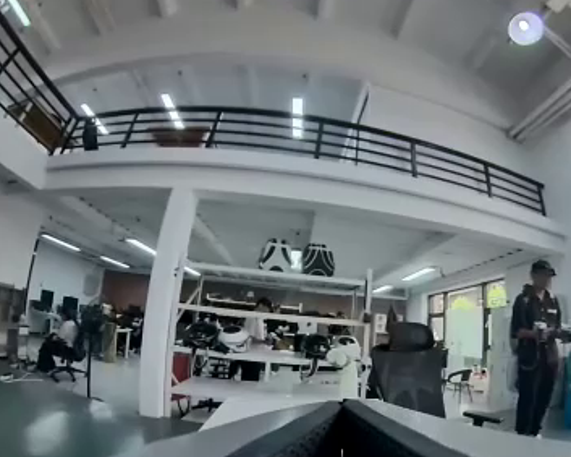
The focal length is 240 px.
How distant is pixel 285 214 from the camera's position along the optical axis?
3.588m

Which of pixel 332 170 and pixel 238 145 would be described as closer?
pixel 332 170

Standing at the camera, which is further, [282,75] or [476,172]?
[282,75]

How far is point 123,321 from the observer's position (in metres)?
5.998

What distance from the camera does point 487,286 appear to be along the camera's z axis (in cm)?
375.7

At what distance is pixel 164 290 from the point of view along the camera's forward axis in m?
2.284

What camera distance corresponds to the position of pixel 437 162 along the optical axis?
2.973 meters

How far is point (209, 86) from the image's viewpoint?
19.166 ft

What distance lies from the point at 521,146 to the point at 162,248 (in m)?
5.777

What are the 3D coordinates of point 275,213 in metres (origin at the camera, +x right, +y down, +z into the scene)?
(-0.141, -0.221, 3.588)

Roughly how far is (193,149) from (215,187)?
1.730 feet

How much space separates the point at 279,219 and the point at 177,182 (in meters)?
1.555

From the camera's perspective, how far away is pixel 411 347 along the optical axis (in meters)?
1.136

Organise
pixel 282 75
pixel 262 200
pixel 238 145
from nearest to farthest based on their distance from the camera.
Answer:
pixel 262 200
pixel 238 145
pixel 282 75

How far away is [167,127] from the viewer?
10.872 feet

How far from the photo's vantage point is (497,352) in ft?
8.673

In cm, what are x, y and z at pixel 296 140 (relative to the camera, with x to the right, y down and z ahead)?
(11.9, -111.0, 308.2)

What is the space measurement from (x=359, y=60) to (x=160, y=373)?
5.058 m

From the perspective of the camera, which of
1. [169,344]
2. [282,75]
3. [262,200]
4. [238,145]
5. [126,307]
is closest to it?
[169,344]

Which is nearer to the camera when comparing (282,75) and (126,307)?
(282,75)

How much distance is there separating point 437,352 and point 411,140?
282.2 centimetres

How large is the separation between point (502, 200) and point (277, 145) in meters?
3.324

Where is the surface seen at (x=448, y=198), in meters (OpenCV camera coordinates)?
(1.834, -0.411, 2.418)
